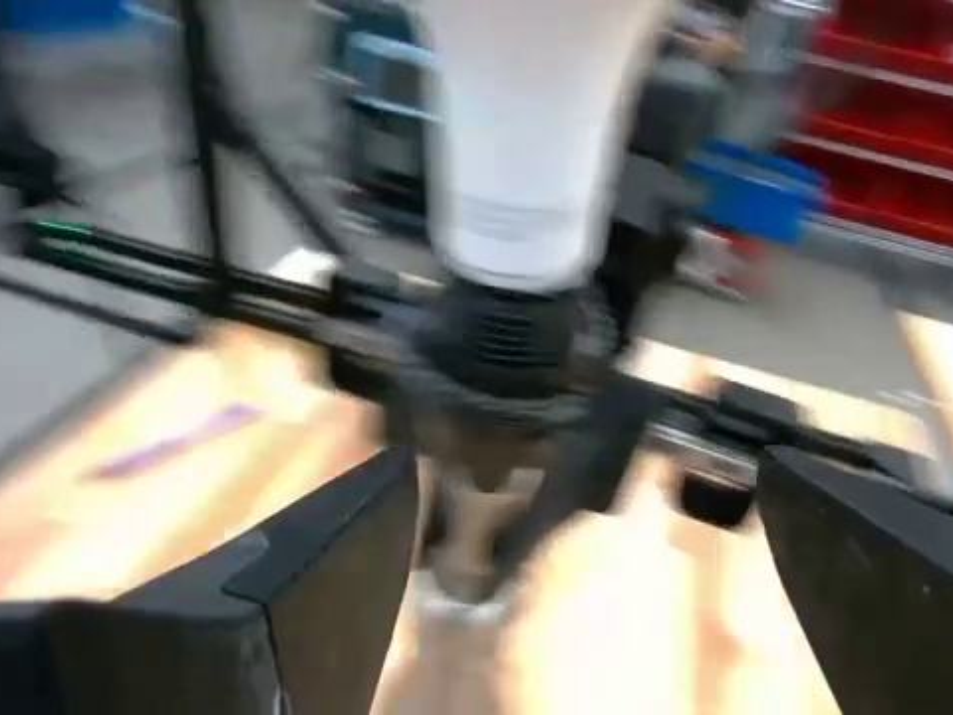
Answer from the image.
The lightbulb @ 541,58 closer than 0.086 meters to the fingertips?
yes

